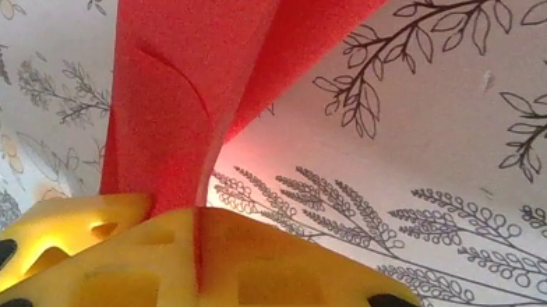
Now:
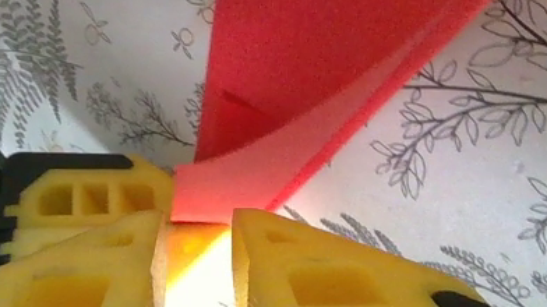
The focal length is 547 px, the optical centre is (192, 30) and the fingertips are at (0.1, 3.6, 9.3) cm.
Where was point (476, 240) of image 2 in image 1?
[451, 177]
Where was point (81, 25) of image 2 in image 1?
out of view
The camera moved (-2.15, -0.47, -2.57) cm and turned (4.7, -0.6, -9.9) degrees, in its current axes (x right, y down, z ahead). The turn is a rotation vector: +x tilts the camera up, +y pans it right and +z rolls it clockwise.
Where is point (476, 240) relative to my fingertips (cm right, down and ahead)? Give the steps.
In image 1: (451, 177)
Lens distortion: small
Corrected for the turn = (451, 177) rotated by (-4.7, 0.6, 9.9) degrees = (432, 272)
Disparity in x = 432 - 476 = -44 px
Pixels from centre = 432 - 192 = 240 px
Depth = (focal length * move right - pixels from centre * move ahead) / disparity = (547 * (-2.15) - 240 * (-2.57)) / (-44) = (-1176.05 - (-616.8)) / (-44) = -559.25 / (-44) = 12.7 cm
Right of the camera = (x - centre x) * depth / focal length = (476 - 192) * 12.7 / 547 = 6.6 cm
Down from the camera = (y - centre y) * depth / focal length = (240 - 30) * 12.7 / 547 = 4.9 cm
From the fingertips = (right, down, depth) - fingertips = (6.6, 4.9, 12.7) - (0.1, 3.6, 9.3) = (6.5, 1.3, 3.4) cm
Between the fingers? no
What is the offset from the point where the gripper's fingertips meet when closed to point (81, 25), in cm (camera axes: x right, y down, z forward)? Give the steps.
In image 1: out of view, so can't triangulate
Depth ~ 21.6 cm
Right of the camera = (x - centre x) * depth / focal length = (81 - 192) * 21.6 / 547 = -4.4 cm
Down from the camera = (y - centre y) * depth / focal length = (25 - 30) * 21.6 / 547 = -0.2 cm
From the fingertips = (right, down, depth) - fingertips = (-4.4, -0.2, 21.6) - (0.1, 3.6, 9.3) = (-4.5, -3.8, 12.3) cm
Between the fingers? no
